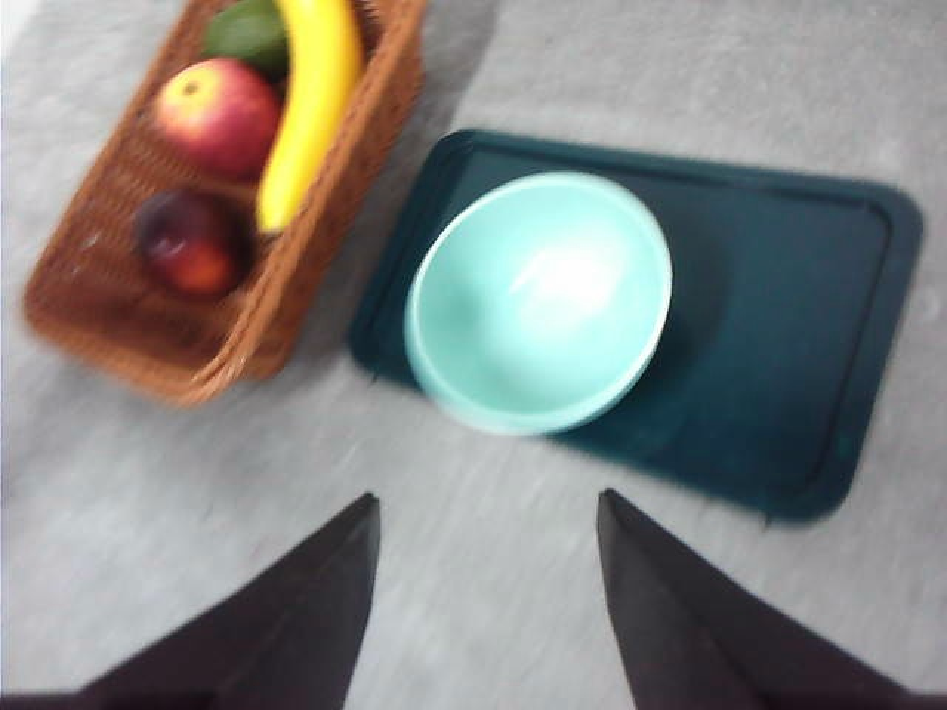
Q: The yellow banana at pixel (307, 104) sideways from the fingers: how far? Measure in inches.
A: 4.1 inches to the left
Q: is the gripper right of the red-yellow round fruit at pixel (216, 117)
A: yes
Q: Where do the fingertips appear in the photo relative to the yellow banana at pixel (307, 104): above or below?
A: below
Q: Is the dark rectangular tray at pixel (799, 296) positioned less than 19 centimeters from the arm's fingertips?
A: no
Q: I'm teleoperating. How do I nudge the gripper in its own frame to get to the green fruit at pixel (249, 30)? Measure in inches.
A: 6.2 inches to the left, then 4.4 inches up, then 15.3 inches forward
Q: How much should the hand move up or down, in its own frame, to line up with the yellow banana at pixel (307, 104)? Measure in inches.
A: 2.6 inches up
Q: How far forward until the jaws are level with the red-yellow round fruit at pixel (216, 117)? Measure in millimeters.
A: 333 millimeters
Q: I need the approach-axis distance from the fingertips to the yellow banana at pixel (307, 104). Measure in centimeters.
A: 31.3 centimeters
